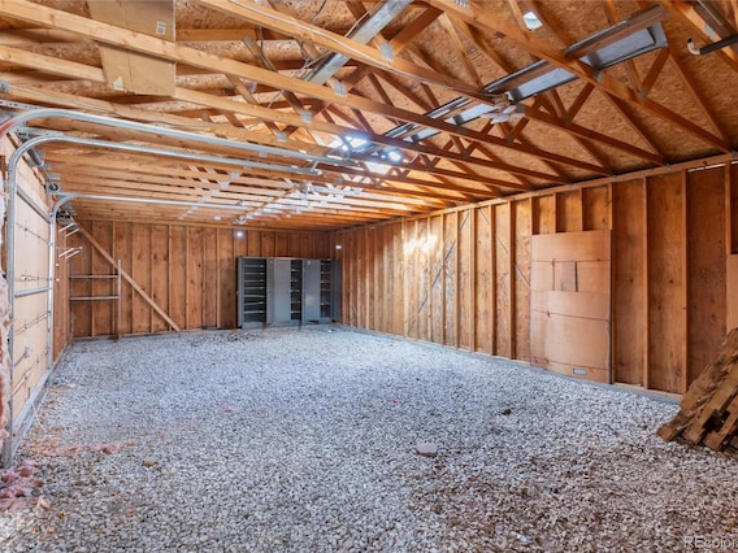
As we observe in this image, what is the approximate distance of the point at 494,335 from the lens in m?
6.92

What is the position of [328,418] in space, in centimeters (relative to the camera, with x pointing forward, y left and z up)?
(386, 41, -140)

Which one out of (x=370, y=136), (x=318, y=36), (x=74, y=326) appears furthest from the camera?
(x=74, y=326)

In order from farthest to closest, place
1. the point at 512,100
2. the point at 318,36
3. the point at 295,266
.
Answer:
the point at 295,266 → the point at 512,100 → the point at 318,36

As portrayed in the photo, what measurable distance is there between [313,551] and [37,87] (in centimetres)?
380

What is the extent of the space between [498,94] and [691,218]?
3.33 meters

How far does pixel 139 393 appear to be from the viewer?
15.1 feet

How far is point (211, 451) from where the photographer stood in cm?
307

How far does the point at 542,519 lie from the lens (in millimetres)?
2299

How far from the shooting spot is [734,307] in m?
4.35

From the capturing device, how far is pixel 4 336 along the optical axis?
101 inches

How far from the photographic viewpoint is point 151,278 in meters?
9.27

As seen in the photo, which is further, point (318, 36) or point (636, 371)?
point (636, 371)

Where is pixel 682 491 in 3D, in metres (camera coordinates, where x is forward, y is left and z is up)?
(2.68, -2.06, -1.42)

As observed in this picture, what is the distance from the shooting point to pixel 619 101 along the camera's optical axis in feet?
13.6

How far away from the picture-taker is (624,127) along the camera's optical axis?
4.58 m

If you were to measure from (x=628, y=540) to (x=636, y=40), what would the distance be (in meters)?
3.02

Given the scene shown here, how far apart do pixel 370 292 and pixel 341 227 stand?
84.9 inches

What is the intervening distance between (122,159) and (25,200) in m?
1.09

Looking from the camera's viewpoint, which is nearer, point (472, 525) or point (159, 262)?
point (472, 525)

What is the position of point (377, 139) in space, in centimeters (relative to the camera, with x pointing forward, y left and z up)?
(390, -8, 136)

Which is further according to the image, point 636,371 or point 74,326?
point 74,326

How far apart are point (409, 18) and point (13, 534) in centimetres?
414
